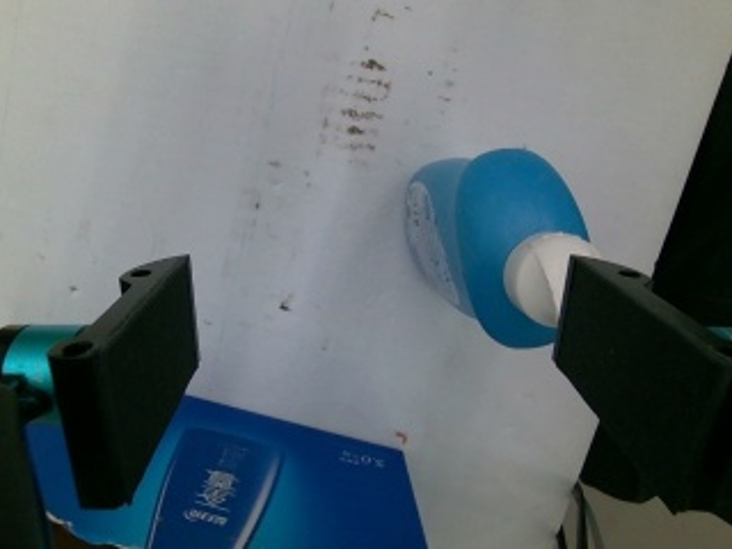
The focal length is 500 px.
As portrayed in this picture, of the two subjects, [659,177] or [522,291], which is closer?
[522,291]

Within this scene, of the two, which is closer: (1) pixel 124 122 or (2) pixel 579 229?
(2) pixel 579 229

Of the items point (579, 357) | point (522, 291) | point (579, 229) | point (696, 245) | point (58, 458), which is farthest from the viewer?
point (696, 245)

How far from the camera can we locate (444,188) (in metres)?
0.237

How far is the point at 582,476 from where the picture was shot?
0.445 m

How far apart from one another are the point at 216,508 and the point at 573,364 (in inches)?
8.51

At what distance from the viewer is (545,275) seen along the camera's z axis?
0.562 feet

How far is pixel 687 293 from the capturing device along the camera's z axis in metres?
0.415

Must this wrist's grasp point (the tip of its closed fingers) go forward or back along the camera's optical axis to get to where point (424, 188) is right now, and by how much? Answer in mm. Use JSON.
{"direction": "forward", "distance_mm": 178}

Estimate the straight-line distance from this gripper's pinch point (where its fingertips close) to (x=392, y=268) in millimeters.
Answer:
251

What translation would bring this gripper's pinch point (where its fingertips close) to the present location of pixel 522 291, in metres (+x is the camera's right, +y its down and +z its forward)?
(0.052, -0.001, 0.063)

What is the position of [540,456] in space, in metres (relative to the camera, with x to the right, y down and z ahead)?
(0.136, 0.142, 0.397)

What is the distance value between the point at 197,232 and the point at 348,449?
0.629 feet

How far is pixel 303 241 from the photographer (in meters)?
0.357

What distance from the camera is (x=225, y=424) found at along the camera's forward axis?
34.2 cm

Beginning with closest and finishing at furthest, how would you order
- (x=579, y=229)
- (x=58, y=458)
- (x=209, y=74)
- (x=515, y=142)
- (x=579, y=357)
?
(x=579, y=357)
(x=579, y=229)
(x=58, y=458)
(x=209, y=74)
(x=515, y=142)

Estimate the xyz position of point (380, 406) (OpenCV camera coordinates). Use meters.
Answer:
(0.011, 0.100, 0.380)

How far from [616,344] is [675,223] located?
39.3 centimetres

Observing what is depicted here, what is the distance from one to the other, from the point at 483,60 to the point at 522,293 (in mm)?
229

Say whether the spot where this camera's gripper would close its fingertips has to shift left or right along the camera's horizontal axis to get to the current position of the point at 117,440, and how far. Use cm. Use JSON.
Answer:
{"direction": "left", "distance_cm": 3.8}

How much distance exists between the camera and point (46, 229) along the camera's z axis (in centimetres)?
34.2

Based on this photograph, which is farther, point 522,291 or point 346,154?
point 346,154

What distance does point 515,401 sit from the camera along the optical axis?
388mm

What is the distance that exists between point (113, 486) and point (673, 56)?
0.420m

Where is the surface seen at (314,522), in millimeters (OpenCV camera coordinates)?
(-28, 136, 269)

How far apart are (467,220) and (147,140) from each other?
245 mm

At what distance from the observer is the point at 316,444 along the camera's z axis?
355 mm
